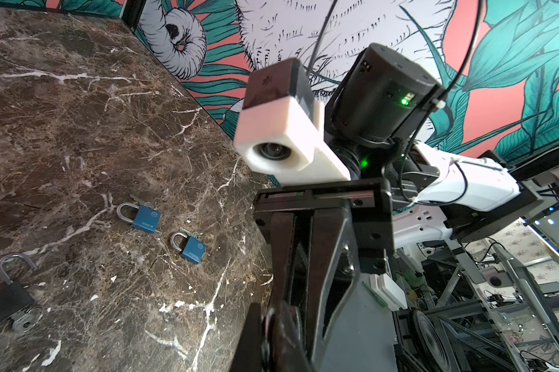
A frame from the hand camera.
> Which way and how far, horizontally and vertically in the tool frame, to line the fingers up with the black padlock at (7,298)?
26.5cm to the left / 10.9cm down
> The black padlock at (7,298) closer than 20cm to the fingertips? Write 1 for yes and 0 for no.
0
